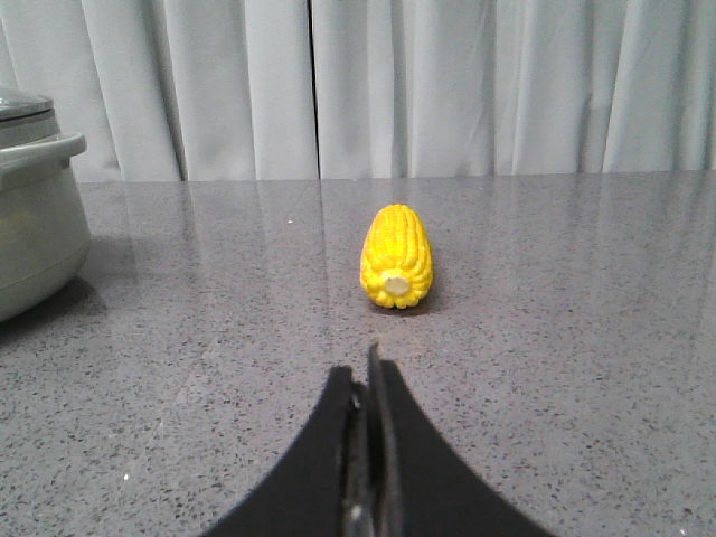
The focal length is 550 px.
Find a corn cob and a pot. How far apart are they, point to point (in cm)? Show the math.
Corn cob: pixel (396, 254), depth: about 37.4 cm
Pot: pixel (35, 212), depth: about 36.7 cm
Difference across the image: about 24.1 cm
Depth difference = 37.4 - 36.7 = 0.7 cm
Distance = sqrt(difference across the image^2 + depth difference^2) = sqrt(24.1^2 + 0.7^2) = 24.1 cm
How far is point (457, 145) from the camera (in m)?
0.75
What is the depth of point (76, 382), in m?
0.32
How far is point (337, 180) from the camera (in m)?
0.76
